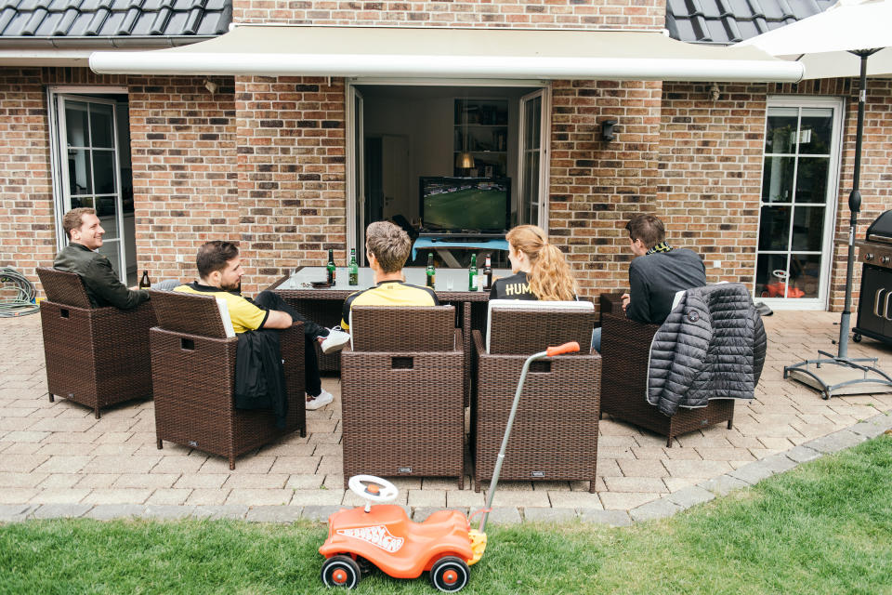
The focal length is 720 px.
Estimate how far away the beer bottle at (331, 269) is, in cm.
522.3
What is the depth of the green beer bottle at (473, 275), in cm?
509.0
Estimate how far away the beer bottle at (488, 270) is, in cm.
519.9
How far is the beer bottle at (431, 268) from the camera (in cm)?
521.9
